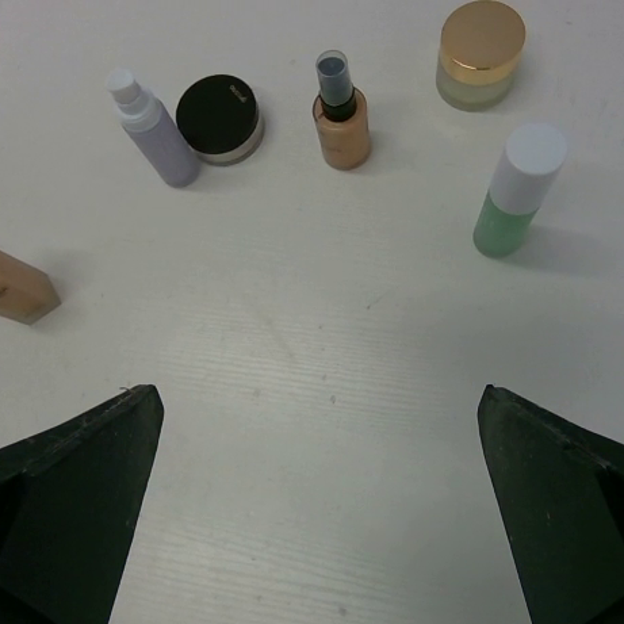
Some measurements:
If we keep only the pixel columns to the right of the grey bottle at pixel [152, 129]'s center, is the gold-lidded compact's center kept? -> yes
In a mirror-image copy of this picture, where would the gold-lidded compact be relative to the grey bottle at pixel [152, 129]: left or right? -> left
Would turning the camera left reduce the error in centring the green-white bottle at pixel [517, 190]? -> no
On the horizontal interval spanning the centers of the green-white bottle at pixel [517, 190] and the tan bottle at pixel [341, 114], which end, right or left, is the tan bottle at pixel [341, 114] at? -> left
